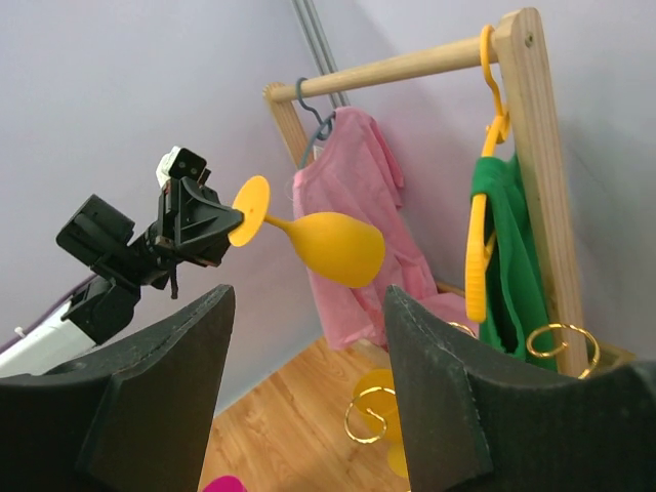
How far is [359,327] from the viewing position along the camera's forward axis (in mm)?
715

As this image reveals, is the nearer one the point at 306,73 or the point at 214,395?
the point at 214,395

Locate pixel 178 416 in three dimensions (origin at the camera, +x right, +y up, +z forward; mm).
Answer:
(-35, -41, 94)

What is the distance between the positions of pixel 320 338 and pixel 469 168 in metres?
0.545

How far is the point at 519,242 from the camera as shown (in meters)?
0.400

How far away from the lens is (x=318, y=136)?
0.711 metres

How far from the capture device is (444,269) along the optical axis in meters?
0.980

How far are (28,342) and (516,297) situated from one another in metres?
0.559

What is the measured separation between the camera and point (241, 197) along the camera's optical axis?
1.397ft

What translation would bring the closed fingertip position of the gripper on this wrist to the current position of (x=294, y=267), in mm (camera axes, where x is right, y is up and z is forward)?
(-70, -40, 858)

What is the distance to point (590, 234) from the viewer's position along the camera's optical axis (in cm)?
60.3

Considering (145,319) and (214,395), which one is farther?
(145,319)

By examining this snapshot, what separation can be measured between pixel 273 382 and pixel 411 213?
0.522m

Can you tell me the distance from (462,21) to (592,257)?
0.418 m

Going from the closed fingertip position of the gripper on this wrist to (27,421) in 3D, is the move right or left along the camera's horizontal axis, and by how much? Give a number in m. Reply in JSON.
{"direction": "left", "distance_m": 0.032}

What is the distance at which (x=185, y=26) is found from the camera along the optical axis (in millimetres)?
760

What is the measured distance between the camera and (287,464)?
2.422 feet

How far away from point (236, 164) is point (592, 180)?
2.162 ft

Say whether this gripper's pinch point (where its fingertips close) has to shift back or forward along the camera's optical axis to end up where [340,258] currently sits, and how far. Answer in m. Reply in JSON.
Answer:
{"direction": "forward", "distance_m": 0.297}

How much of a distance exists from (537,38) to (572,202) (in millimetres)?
333

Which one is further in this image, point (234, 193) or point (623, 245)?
point (234, 193)

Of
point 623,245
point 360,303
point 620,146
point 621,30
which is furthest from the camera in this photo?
point 360,303

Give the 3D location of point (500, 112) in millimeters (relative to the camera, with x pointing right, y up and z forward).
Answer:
(181, 135, 407)

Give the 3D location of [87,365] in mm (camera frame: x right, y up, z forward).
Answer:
(-45, -23, 75)

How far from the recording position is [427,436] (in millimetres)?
90

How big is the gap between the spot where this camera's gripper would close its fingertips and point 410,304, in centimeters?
4.3

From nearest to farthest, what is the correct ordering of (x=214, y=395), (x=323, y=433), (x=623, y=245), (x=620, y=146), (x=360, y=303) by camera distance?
(x=214, y=395), (x=620, y=146), (x=623, y=245), (x=360, y=303), (x=323, y=433)
